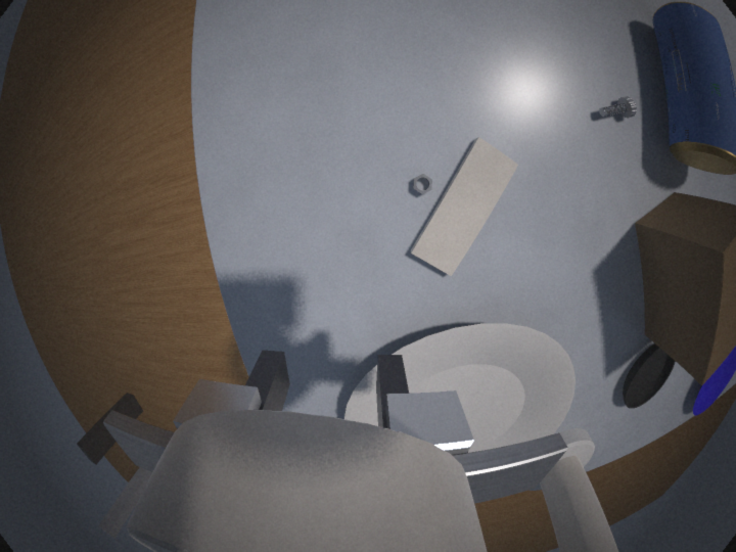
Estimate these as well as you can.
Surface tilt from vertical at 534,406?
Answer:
About 66°.
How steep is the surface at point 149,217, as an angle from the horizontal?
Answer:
About 0°.
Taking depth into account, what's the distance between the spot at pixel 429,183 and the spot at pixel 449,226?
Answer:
About 1.0 in.
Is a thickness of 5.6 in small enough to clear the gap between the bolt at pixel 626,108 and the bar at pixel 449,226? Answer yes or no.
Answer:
No.
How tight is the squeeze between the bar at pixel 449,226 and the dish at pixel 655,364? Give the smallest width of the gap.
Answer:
About 8.2 in.
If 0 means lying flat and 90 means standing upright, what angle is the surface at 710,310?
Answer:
About 90°.
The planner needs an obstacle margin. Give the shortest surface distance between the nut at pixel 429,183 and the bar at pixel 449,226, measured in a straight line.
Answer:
About 0.3 in.
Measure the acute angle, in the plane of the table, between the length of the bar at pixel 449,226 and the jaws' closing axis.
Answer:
About 63°.
